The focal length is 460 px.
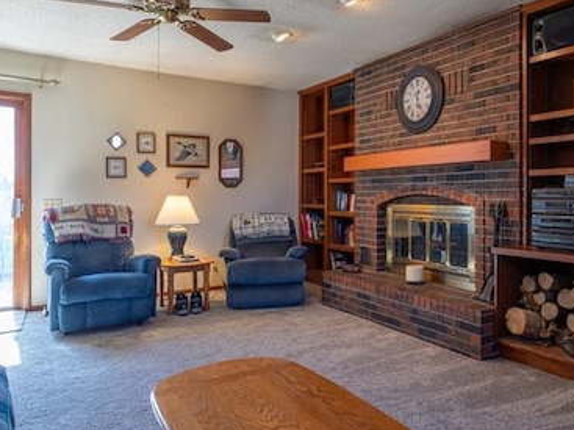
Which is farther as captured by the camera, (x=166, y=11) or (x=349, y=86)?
(x=349, y=86)

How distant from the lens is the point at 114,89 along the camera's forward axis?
498cm

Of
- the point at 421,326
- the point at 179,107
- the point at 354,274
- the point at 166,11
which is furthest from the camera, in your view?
the point at 179,107

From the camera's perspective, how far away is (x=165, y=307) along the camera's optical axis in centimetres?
482

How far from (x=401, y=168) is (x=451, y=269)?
3.34ft

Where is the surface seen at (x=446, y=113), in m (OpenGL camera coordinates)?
(1.33, 0.84, -3.65)

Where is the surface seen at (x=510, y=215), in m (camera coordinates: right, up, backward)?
(1.63, 0.00, -3.16)

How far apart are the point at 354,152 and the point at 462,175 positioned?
5.49 feet

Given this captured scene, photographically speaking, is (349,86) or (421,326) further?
(349,86)

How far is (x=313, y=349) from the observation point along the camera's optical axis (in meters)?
3.29

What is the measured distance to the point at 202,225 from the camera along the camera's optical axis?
5451 millimetres

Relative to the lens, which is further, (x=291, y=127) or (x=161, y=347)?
(x=291, y=127)

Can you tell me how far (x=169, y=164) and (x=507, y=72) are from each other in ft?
11.8

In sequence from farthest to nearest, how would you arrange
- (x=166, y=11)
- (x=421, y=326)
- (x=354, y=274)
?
1. (x=354, y=274)
2. (x=421, y=326)
3. (x=166, y=11)

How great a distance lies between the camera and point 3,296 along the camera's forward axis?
4.77m

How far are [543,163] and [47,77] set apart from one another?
4510 millimetres

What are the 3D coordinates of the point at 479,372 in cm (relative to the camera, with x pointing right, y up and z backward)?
(118, -96, -273)

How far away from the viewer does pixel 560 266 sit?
294cm

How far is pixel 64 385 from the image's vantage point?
114 inches

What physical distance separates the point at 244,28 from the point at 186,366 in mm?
2513

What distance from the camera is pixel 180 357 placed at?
10.7 ft

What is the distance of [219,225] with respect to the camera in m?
5.55

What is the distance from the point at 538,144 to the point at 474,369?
5.25 ft
